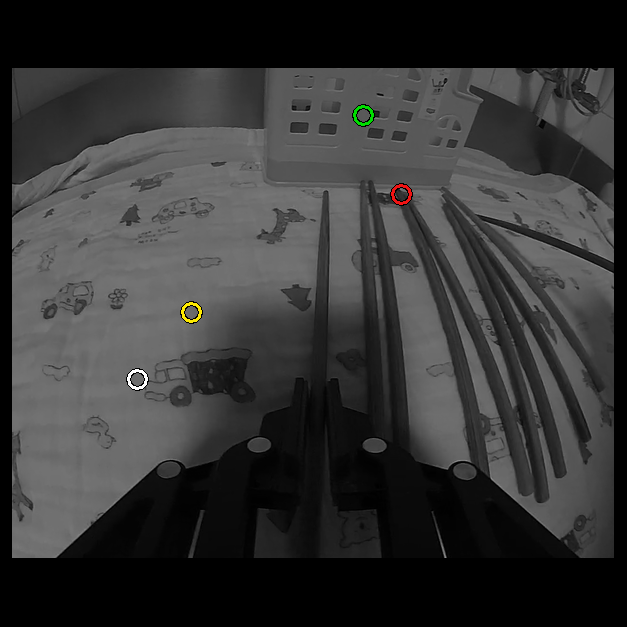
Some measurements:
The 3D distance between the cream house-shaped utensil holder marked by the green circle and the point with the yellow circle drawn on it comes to 0.188m.
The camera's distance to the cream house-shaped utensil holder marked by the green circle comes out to 0.188m.
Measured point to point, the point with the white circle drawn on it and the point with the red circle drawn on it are 0.239m apart.
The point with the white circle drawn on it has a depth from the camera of 0.122m.
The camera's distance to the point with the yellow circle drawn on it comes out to 0.148m.
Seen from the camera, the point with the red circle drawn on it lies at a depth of 0.233m.
